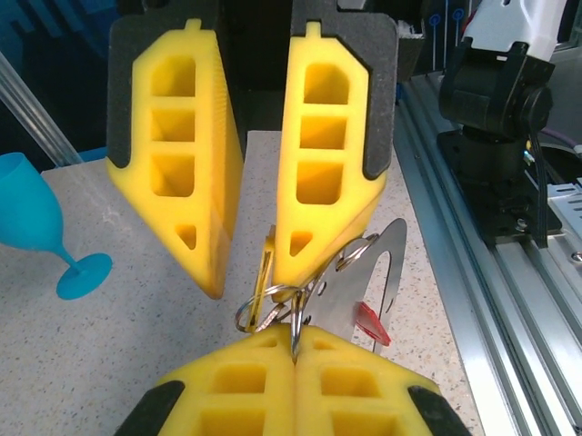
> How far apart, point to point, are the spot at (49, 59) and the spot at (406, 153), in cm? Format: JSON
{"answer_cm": 67}
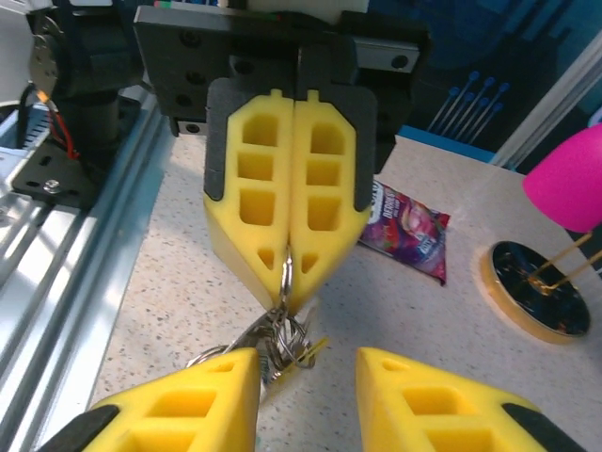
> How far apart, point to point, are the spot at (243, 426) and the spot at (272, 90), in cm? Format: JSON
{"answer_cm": 9}
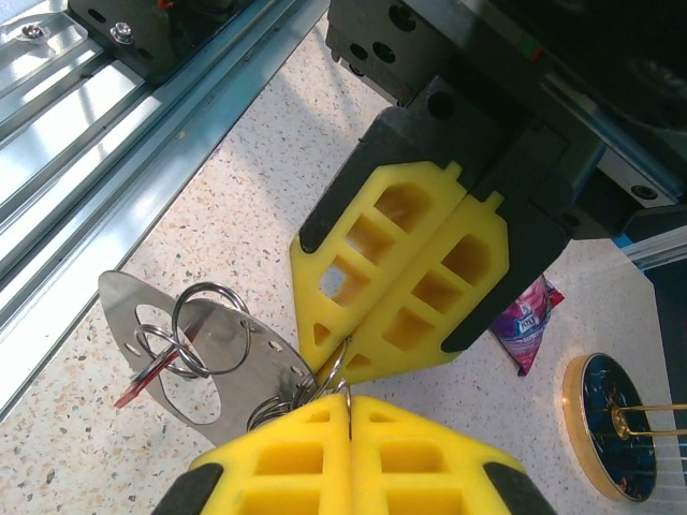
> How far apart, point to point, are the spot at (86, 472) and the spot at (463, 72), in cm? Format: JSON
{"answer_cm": 23}
